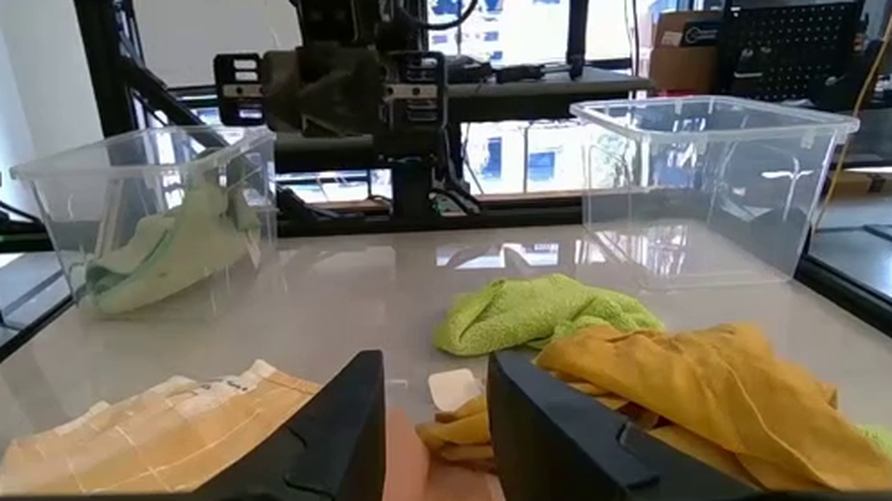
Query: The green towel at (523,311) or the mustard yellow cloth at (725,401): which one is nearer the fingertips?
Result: the mustard yellow cloth
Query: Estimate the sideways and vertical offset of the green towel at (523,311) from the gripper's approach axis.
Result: right by 9.4 cm, then down by 12.9 cm
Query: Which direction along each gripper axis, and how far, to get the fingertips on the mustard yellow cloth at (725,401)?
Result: right by 14.5 cm, then down by 9.2 cm, then forward by 13.5 cm
